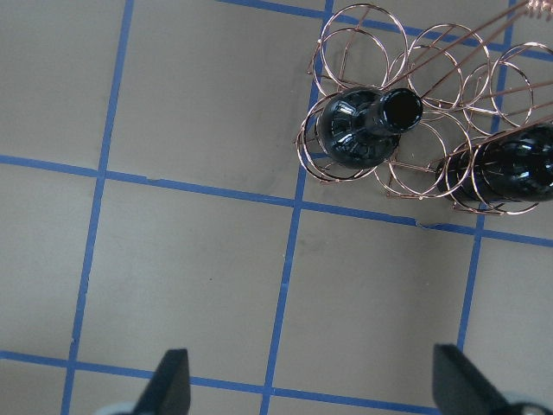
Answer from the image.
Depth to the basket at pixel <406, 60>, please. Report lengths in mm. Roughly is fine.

470

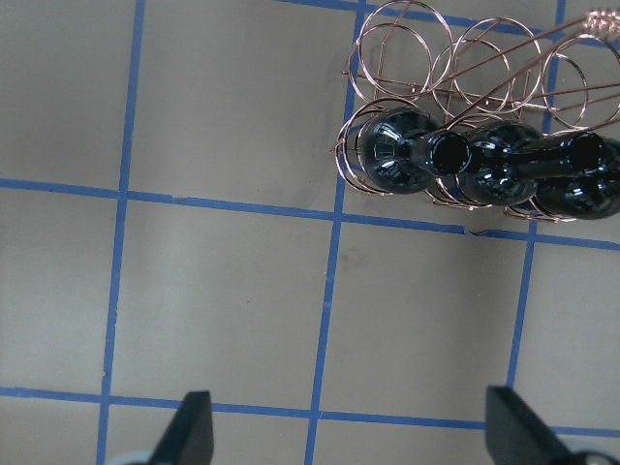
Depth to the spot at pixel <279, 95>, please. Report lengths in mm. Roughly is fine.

509

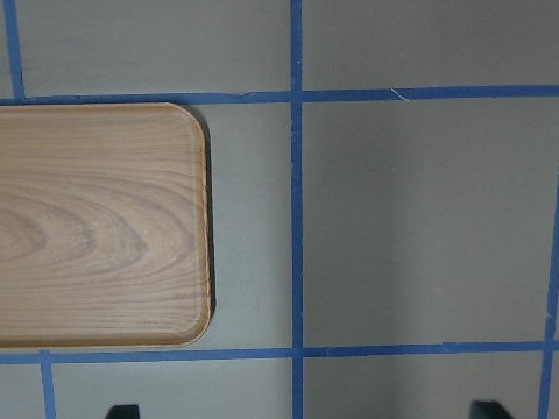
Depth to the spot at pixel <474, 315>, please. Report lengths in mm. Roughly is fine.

519

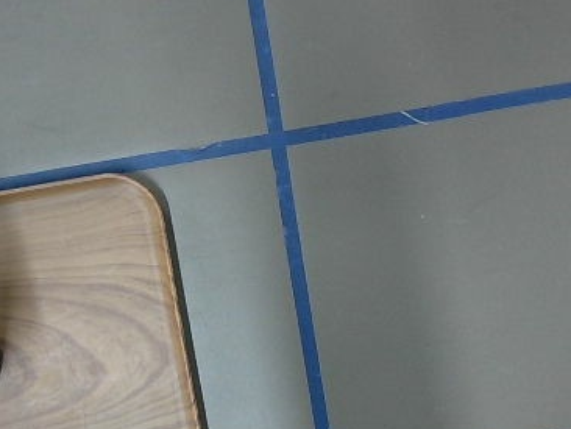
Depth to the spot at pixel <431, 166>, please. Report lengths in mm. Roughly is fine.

485

